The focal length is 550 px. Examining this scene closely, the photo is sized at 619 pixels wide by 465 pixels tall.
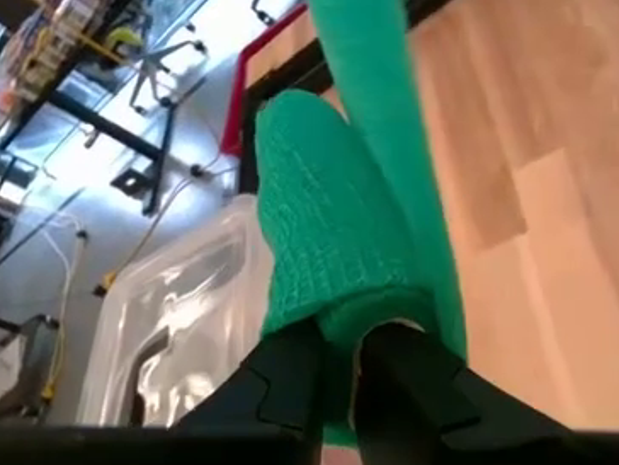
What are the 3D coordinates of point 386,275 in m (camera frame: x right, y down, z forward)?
(0.013, 0.007, 0.092)

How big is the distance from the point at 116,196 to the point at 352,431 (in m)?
3.65

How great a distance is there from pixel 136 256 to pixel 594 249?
280.6cm

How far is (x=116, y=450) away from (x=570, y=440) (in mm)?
29

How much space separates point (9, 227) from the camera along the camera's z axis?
15.905 feet

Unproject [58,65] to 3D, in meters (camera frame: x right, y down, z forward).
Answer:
(-1.023, -0.678, 2.172)

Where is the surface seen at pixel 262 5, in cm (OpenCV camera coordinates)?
(-26.3, -125.3, 302.1)

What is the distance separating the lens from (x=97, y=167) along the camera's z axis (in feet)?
13.00

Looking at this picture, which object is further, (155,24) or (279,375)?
(155,24)

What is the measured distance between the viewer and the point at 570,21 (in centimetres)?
43.1

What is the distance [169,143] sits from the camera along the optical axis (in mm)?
3249

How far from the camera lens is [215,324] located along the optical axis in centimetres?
32.8

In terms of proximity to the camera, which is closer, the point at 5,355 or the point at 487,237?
the point at 487,237

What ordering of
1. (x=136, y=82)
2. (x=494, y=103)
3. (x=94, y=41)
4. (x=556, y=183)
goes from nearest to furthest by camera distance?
1. (x=556, y=183)
2. (x=494, y=103)
3. (x=94, y=41)
4. (x=136, y=82)

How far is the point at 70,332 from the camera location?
10.249ft

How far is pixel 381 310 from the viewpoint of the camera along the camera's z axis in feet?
0.29

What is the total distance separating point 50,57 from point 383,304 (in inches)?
95.46

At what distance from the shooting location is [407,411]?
0.224 feet

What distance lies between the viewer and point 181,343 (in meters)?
0.35

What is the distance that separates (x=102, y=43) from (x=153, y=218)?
1.06 meters

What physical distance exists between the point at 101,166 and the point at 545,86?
3937 millimetres

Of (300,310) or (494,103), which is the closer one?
(300,310)

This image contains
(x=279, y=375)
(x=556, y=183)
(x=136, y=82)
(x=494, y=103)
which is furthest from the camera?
(x=136, y=82)
